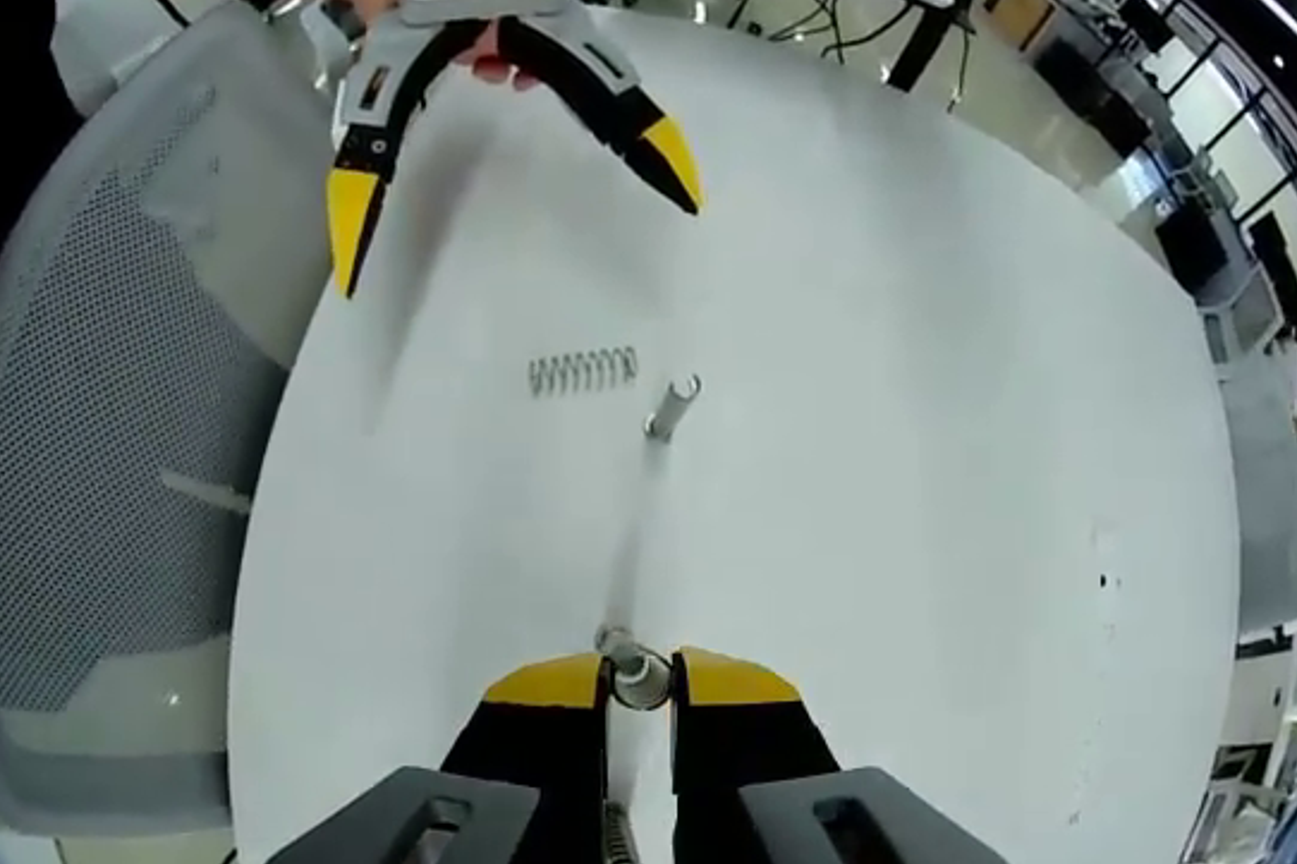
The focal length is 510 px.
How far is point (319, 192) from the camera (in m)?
0.243
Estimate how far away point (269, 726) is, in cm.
17.8
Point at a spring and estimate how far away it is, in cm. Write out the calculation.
Position in the image: (606, 369)
Edge pixels: (529, 379), (638, 364)
Apparent span = √((638 - 529)² + (379 - 364)²) = 110 px
Actual span ≈ 5.6 cm
Distance from the camera = focal length · actual span / apparent span = 510 · 5.6 / 110 = 26.0 cm
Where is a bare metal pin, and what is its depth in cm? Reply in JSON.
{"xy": [676, 405], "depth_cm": 20.1}
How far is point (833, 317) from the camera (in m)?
0.284
